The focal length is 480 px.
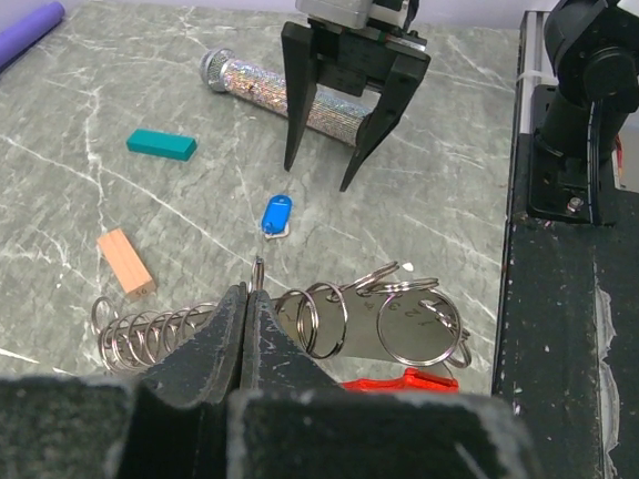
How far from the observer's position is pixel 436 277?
15.93 inches

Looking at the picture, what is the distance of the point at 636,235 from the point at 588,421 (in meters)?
0.179

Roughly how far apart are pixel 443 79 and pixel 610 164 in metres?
0.210

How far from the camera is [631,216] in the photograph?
437 mm

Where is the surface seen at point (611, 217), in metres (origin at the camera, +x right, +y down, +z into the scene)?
(0.245, -0.018, 0.429)

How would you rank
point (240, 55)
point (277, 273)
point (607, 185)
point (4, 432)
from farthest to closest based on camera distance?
point (240, 55) → point (607, 185) → point (277, 273) → point (4, 432)

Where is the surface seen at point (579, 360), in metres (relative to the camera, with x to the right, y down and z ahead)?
(0.182, 0.086, 0.354)

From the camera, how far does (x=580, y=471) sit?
1.007ft

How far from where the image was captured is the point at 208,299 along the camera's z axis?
15.47 inches

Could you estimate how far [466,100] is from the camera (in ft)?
1.850

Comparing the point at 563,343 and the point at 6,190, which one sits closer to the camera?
the point at 563,343

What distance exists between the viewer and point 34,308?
0.389 metres

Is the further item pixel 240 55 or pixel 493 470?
pixel 240 55

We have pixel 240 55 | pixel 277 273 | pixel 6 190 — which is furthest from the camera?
pixel 240 55

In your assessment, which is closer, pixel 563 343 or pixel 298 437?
pixel 298 437

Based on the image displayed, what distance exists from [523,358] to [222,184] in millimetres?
308

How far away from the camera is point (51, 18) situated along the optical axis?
0.716 metres

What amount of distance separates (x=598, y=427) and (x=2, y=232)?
52.7 centimetres

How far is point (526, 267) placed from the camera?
408 mm

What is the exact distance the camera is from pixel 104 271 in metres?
0.414

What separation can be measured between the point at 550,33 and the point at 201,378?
0.451 m

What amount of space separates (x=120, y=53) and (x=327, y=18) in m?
0.512

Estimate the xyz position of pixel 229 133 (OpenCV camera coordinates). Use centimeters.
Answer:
(-10.3, -12.0, 53.5)
